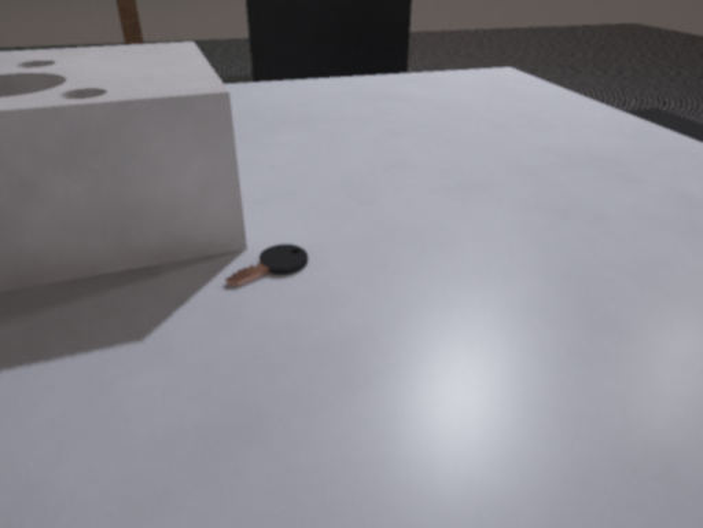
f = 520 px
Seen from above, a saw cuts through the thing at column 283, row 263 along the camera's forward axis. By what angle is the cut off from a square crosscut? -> About 60 degrees.
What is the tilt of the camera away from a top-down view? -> About 58 degrees.
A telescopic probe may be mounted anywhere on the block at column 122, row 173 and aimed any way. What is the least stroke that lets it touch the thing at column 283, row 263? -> About 12 mm.
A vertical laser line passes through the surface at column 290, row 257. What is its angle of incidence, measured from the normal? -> About 3 degrees.
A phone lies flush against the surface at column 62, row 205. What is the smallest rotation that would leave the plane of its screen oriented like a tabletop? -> About 90 degrees.
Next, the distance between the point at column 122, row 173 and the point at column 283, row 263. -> About 78 mm.
